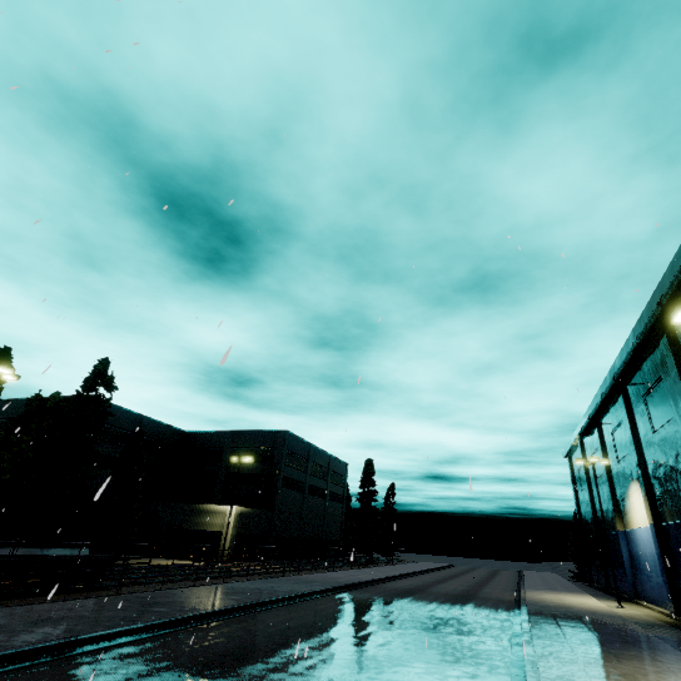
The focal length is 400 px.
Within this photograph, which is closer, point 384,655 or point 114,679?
point 114,679

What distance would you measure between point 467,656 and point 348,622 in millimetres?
5835

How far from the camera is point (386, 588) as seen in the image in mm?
30089

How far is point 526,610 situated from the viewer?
852 inches

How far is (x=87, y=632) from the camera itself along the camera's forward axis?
11984mm

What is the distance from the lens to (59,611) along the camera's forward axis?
571 inches

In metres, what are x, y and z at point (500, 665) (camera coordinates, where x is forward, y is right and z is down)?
(12.13, 4.90, 9.92)

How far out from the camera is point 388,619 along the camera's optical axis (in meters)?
18.4

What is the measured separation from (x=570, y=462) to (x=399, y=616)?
4552 centimetres

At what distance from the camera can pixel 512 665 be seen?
11.9 metres

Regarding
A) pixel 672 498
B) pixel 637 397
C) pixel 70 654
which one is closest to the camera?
pixel 70 654

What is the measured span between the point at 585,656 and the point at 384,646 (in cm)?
641

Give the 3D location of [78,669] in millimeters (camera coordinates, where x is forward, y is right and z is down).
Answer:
(9875, -6129, 7733)

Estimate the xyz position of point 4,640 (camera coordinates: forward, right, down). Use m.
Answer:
(10.82, -8.54, 7.66)

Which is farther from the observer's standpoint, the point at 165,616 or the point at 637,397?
the point at 637,397

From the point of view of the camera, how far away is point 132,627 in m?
12.8

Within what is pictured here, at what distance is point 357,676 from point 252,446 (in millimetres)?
45916

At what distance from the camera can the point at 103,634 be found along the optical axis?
1194 centimetres

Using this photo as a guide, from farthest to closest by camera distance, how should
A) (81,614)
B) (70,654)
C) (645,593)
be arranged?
(645,593)
(81,614)
(70,654)

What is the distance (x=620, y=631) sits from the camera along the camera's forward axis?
1725 centimetres

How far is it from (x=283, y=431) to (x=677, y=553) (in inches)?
1614

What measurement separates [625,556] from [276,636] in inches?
1301

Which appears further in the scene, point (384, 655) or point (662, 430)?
point (662, 430)
